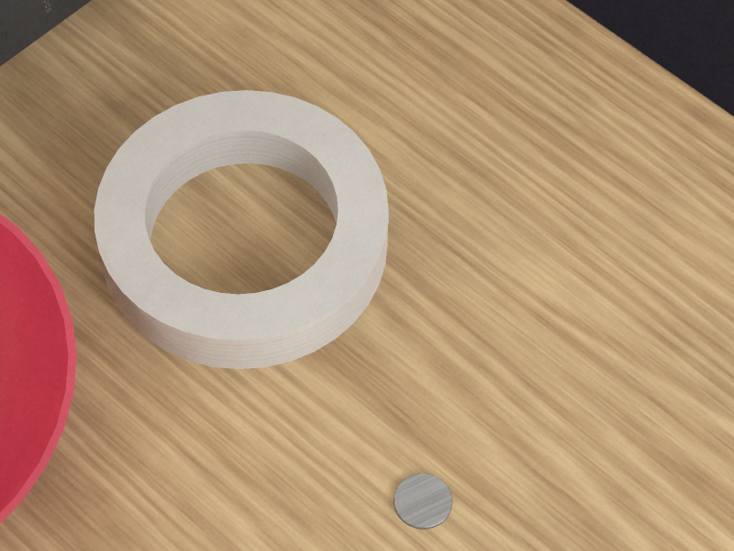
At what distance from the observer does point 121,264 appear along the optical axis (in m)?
0.706

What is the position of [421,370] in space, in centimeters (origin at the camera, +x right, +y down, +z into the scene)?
(2.1, 3.7, 71.1)

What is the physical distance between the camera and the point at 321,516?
68.0 centimetres

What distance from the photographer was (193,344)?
0.699 metres

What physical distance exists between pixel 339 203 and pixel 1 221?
131mm

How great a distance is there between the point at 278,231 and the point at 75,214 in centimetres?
8.3

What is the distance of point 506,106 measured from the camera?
0.774 meters

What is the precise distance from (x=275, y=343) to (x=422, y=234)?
8.4cm

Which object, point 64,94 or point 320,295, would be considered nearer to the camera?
point 320,295

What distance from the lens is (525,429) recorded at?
0.698 meters

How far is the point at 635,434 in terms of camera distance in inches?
27.46

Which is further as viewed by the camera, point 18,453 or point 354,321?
point 354,321

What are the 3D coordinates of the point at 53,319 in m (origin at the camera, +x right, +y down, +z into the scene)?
(-0.116, 0.016, 0.680)

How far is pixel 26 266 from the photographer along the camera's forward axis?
691 mm

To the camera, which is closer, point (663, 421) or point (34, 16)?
point (663, 421)

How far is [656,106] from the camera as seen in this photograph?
2.541ft

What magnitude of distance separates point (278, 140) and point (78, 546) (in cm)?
18.2
